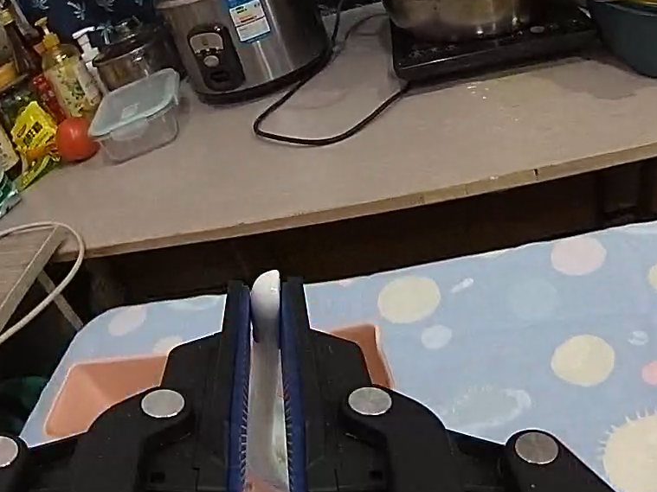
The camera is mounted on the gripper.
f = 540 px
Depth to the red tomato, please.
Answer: ~34.3 inches.
